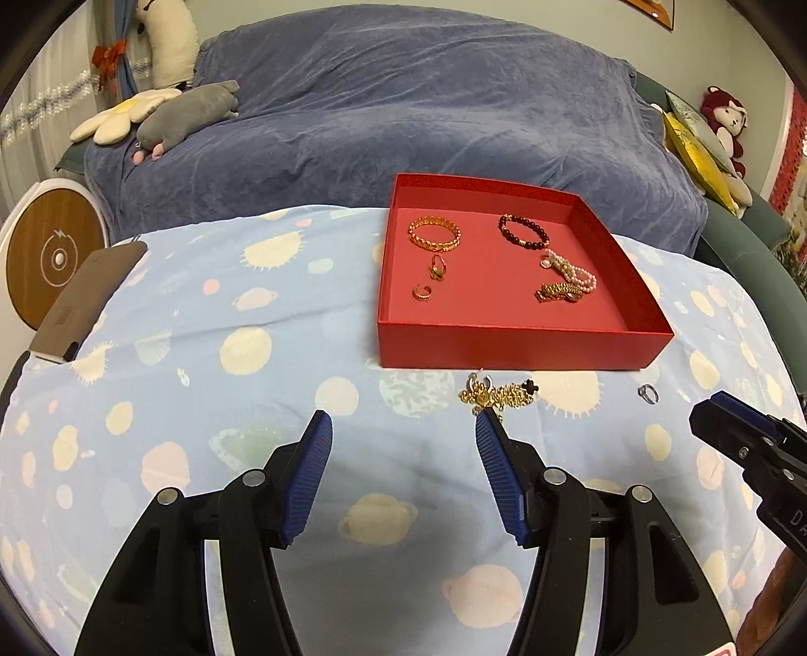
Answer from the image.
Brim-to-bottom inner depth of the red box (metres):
0.047 m
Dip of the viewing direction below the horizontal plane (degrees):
50°
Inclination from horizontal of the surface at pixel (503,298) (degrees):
2°
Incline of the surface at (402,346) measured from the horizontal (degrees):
88°
